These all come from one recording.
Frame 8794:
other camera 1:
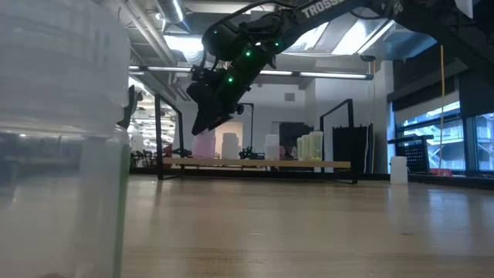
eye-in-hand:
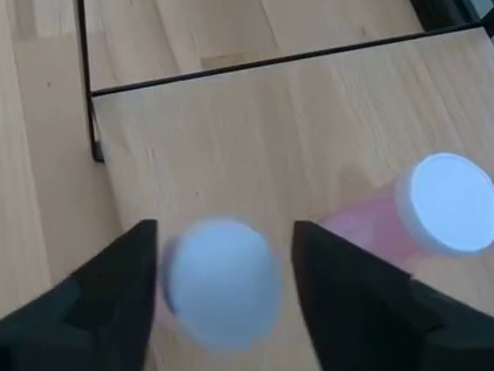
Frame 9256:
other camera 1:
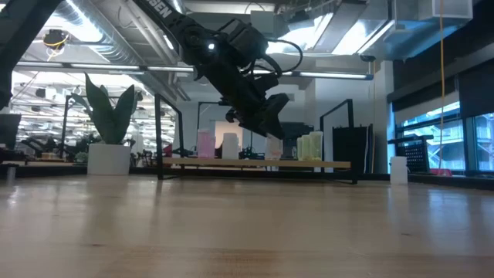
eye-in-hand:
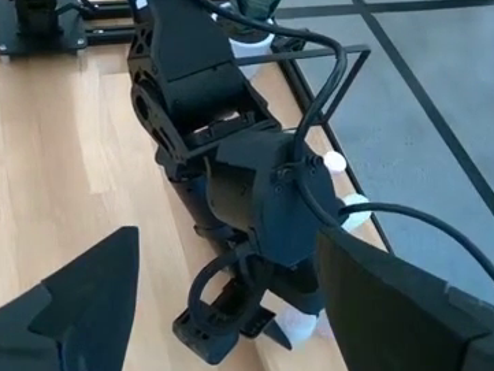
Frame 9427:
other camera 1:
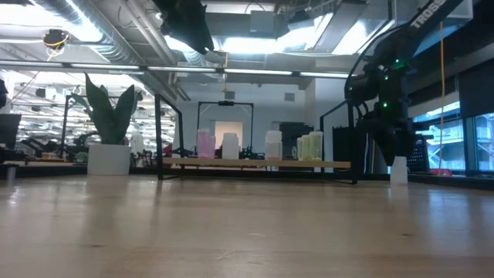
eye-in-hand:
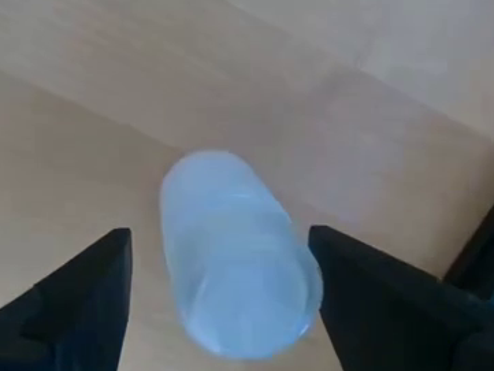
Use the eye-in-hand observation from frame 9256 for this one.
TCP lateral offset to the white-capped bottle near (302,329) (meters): right: 0.09
